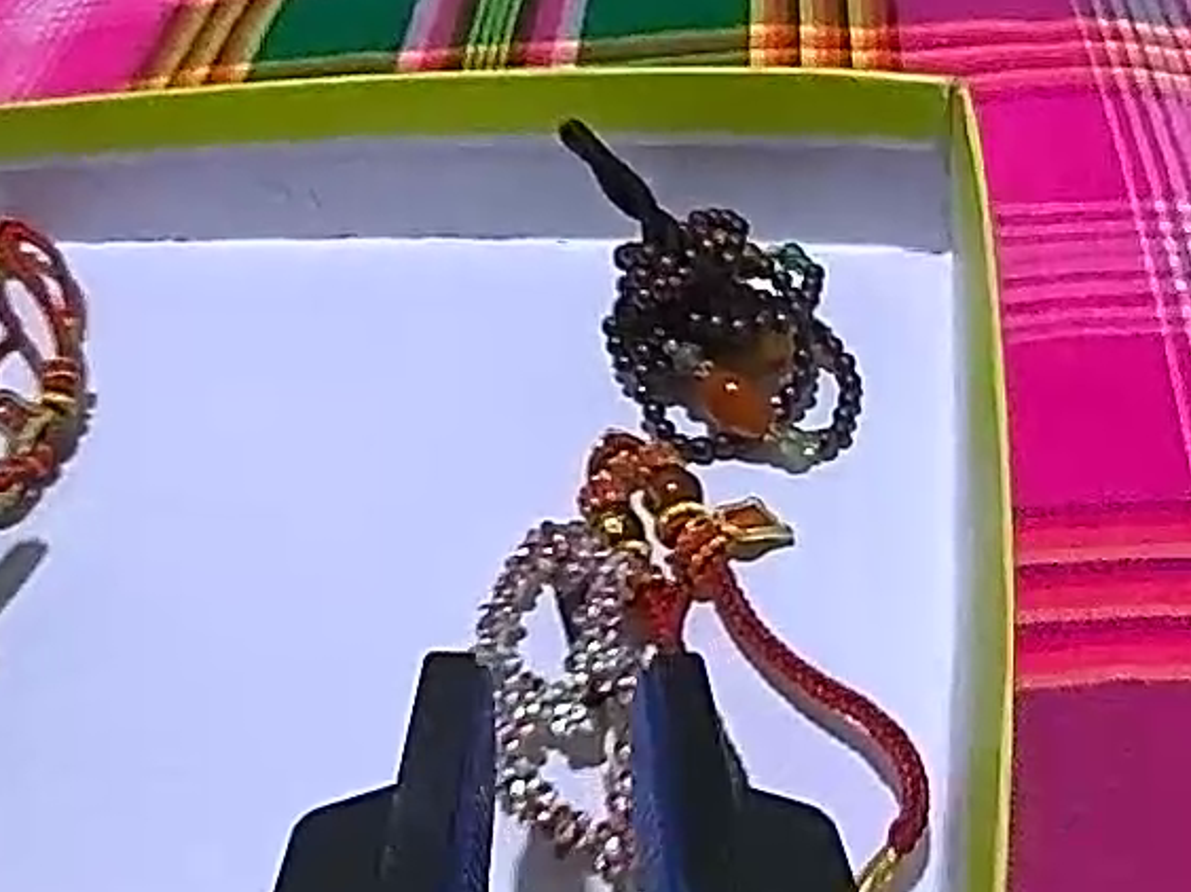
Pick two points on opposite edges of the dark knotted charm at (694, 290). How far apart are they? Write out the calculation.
True size ≈ 3.2 cm
Opposite edges: (603, 324), (803, 250)
Apparent size = √((803 − 603)² + (324 − 250)²) = 213 px
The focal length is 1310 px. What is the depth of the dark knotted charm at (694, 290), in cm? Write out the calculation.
Depth = focal length × true size ÷ apparent size = 1310 × 3.2 ÷ 213 = 19.7 cm
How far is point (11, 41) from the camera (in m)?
0.32
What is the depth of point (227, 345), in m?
0.22
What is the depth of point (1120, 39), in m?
0.24
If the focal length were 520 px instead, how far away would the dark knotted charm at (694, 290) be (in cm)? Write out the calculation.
Depth = focal length × true size ÷ apparent size = 520 × 3.2 ÷ 213 = 7.8 cm
